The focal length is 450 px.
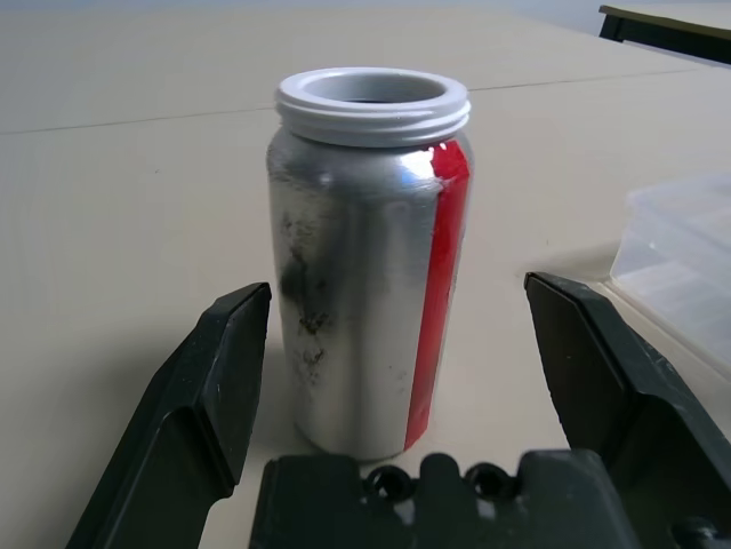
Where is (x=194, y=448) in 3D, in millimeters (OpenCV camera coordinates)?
(-31, 31, 80)

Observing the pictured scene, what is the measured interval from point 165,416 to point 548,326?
86mm

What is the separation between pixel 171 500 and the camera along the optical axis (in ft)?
0.24

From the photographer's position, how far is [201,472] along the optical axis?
0.08 m

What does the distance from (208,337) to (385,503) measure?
51 millimetres

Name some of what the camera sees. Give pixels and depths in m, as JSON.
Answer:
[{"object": "bottle", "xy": [372, 263], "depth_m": 0.107}]

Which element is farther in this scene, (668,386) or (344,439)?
(344,439)

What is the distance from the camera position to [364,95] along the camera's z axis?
12.2 centimetres

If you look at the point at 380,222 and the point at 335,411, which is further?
the point at 335,411

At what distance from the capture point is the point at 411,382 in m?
0.14

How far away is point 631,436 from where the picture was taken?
79 millimetres

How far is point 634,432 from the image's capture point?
0.257 feet

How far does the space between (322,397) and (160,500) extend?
0.231 feet

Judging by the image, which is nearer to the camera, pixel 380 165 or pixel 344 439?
pixel 380 165

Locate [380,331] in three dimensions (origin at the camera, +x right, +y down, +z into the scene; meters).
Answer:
(0.004, 0.014, 0.120)

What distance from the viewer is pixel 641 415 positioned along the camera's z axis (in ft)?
0.25

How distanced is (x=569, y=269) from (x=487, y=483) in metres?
0.21

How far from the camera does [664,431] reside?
0.07 m
